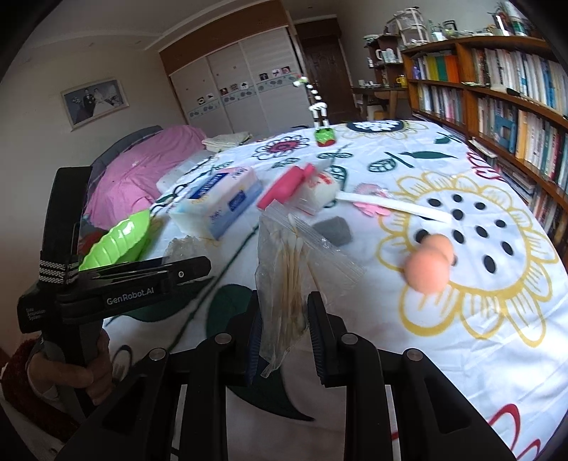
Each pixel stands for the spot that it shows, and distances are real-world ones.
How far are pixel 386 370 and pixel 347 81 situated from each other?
553.4cm

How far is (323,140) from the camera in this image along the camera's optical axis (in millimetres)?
433

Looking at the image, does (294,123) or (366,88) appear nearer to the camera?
(366,88)

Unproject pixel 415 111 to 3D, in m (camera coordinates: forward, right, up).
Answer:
(1.261, 1.024, 1.011)

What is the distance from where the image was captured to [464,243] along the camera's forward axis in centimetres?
16.5

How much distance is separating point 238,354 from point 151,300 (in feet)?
0.276

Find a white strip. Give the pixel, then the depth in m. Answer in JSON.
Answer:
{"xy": [391, 205], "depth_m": 0.219}

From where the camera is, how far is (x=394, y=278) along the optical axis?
0.555ft

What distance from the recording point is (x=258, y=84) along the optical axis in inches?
116.34

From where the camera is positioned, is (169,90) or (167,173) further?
(169,90)

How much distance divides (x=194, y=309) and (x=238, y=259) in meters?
0.076

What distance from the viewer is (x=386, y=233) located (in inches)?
8.24

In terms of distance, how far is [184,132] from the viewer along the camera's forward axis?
2.164 metres

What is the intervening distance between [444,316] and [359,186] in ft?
0.592

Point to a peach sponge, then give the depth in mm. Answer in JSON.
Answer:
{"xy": [429, 261], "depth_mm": 133}

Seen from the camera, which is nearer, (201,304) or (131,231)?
(201,304)

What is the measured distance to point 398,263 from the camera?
17.9 cm

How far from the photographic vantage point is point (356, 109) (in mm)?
4067

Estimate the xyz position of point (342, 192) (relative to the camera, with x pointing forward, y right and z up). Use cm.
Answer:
(24.1, 6.6, 5.5)

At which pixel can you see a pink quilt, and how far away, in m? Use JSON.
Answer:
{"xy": [142, 177], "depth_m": 1.345}
